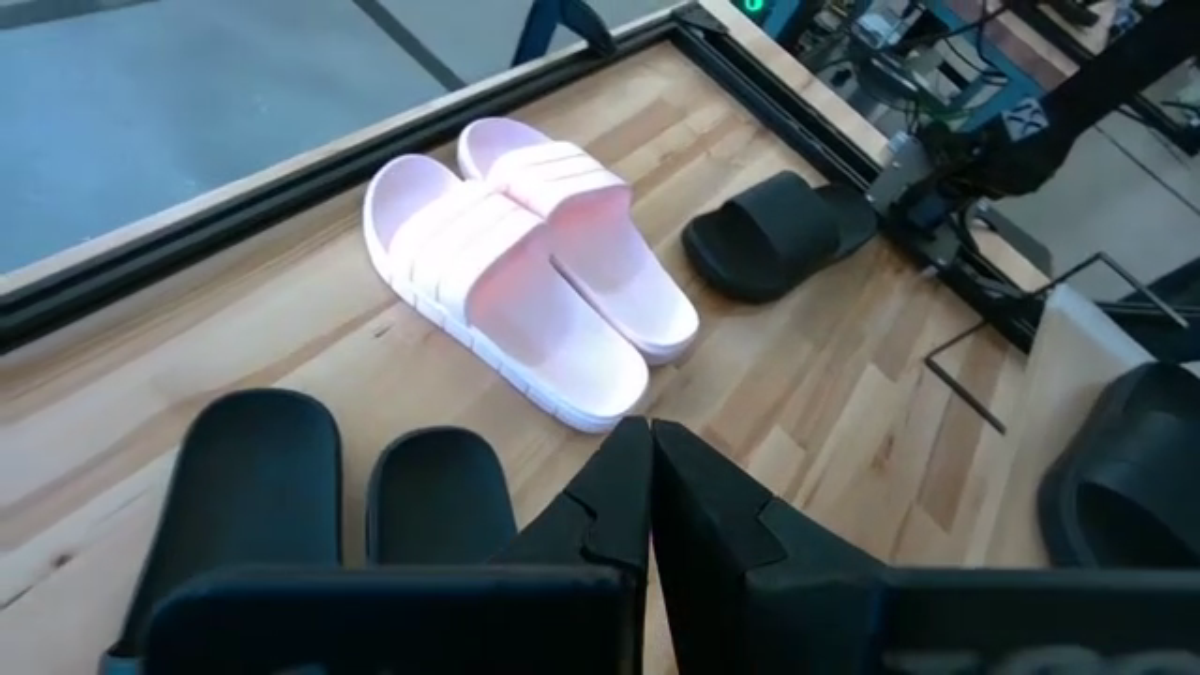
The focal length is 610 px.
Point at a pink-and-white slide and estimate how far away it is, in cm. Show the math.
Position in the image: (456, 240)
Opposite edges: (371, 180), (642, 393)
Size in pixels = √((642 − 371)² + (393 − 180)²) = 345 px
Actual size ≈ 24.4 cm
Distance = focal length × actual size / size in pixels = 610 × 24.4 / 345 = 43.1 cm
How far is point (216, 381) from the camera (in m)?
0.349
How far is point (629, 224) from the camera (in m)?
0.506
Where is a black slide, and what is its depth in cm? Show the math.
Position in the image: (784, 227)
Opposite edges: (754, 185), (805, 279)
Size in pixels = √((805 − 754)² + (279 − 185)²) = 107 px
Actual size ≈ 9.9 cm
Distance = focal length × actual size / size in pixels = 610 × 9.9 / 107 = 56.4 cm
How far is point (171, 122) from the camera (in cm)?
140.1
